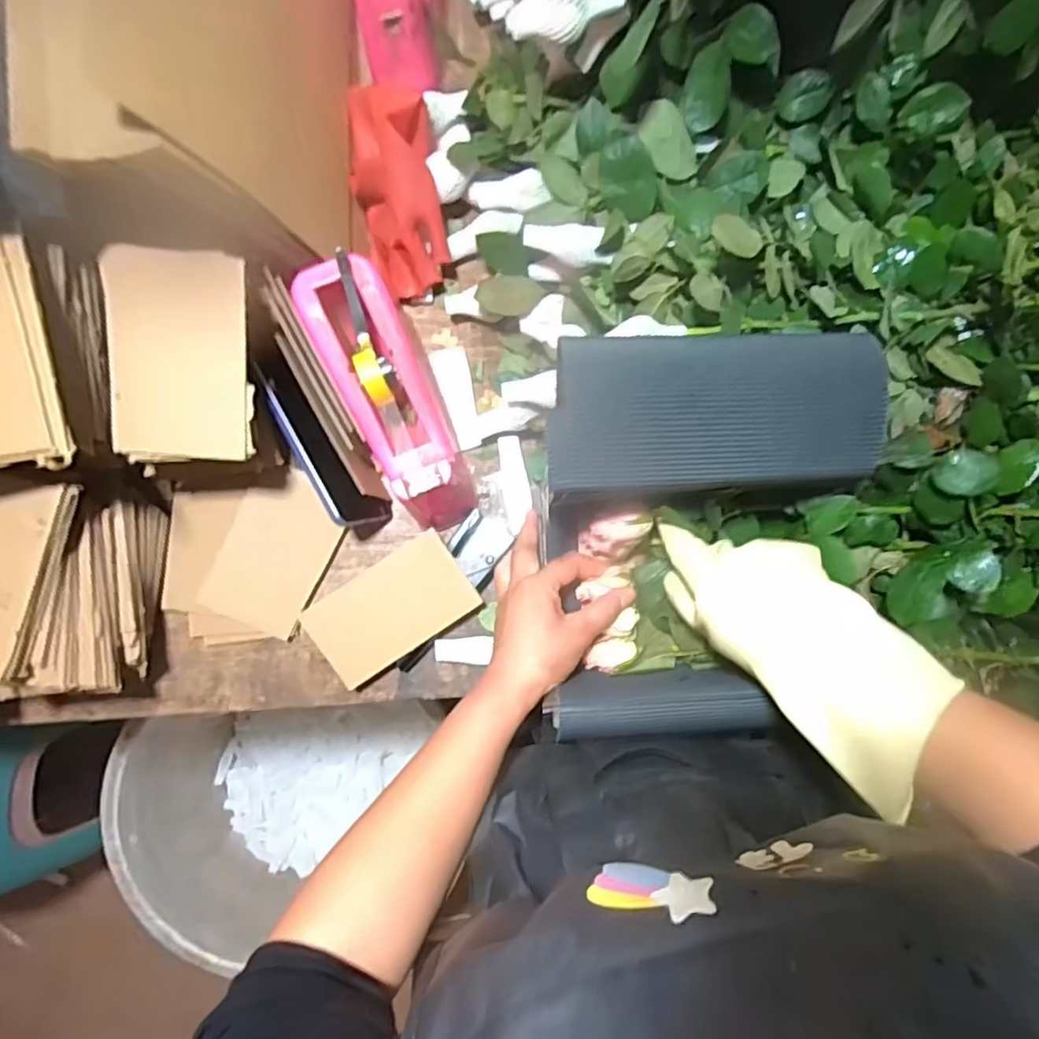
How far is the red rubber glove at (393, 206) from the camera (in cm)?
52.5
